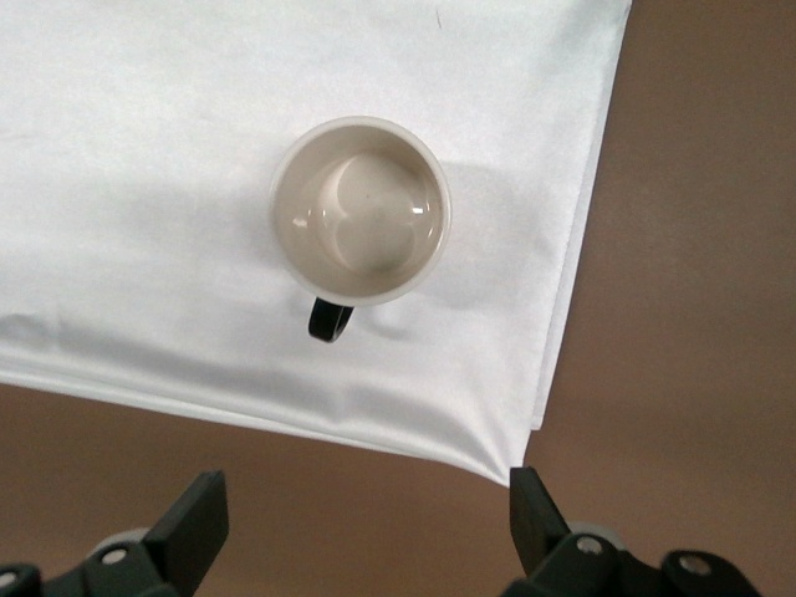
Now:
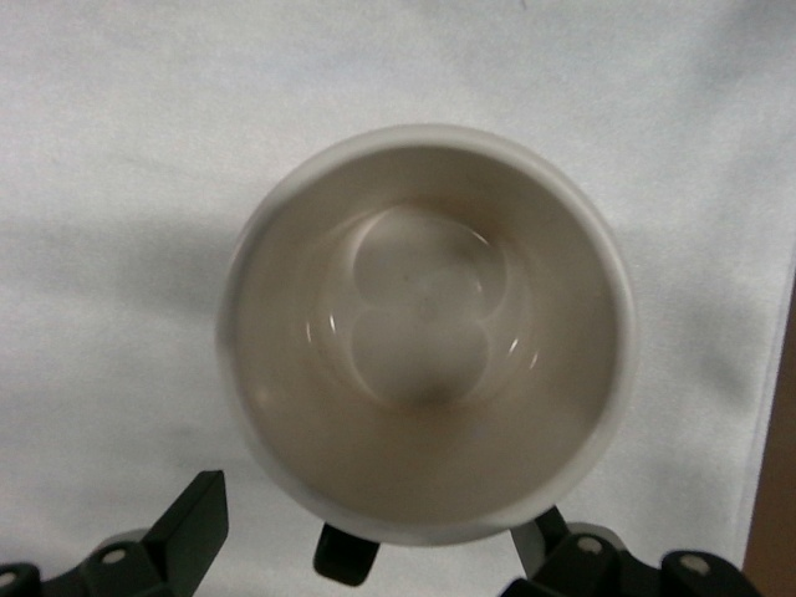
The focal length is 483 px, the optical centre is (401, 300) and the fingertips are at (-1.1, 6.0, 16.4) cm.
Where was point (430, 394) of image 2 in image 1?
[380, 265]
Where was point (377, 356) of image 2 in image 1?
[351, 244]
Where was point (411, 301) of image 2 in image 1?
[370, 211]
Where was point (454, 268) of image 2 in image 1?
[395, 191]
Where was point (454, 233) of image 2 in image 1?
[395, 170]
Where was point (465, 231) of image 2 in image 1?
[401, 170]
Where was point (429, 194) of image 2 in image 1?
[378, 148]
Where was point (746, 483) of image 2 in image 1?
[554, 307]
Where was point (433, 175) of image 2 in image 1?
[376, 139]
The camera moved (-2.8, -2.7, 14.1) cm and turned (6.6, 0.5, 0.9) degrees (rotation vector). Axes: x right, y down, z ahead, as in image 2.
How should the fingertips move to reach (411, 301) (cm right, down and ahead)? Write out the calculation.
In image 1: (370, 211)
Lens distortion: small
With the camera's turn undone = (370, 211) rotated by (-6.6, -0.5, -0.9) degrees = (365, 268)
Parallax in x = 365 - 411 = -46 px
Pixels from centre = 365 - 401 = -36 px
Depth = (focal length · move right - pixels from centre · move ahead) / parallax = (483 · (-2.8) - (-36) · 14.1) / (-46) = (-1352.4 - (-507.6)) / (-46) = -844.8 / (-46) = 18.4 cm
Right of the camera = (x - centre x) · depth / focal length = (411 - 401) · 18.4 / 483 = 0.4 cm
Down from the camera = (y - centre y) · depth / focal length = (301 - 300) · 18.4 / 483 = 0.0 cm
Offset = (right, down, depth) - fingertips = (0.4, 0.0, 18.4) - (-1.1, 6.0, 16.4) = (1.5, -6.0, 2.0) cm
Between the fingers? no
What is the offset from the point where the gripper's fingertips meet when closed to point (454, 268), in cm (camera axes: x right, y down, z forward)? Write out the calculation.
In image 1: (395, 191)
Lens distortion: small
With the camera's turn undone = (395, 191) rotated by (-6.6, -0.5, -0.9) degrees = (390, 248)
Parallax in x = 390 - 454 = -64 px
Pixels from centre = 390 - 401 = -11 px
Depth = (focal length · move right - pixels from centre · move ahead) / parallax = (483 · (-2.8) - (-11) · 14.1) / (-64) = (-1352.4 - (-155.1)) / (-64) = -1197.3 / (-64) = 18.7 cm
Right of the camera = (x - centre x) · depth / focal length = (454 - 401) · 18.7 / 483 = 2.1 cm
Down from the camera = (y - centre y) · depth / focal length = (268 - 300) · 18.7 / 483 = -1.2 cm
Offset = (right, down, depth) - fingertips = (2.1, -1.2, 18.7) - (-1.1, 6.0, 16.4) = (3.2, -7.2, 2.3) cm
Between the fingers? no
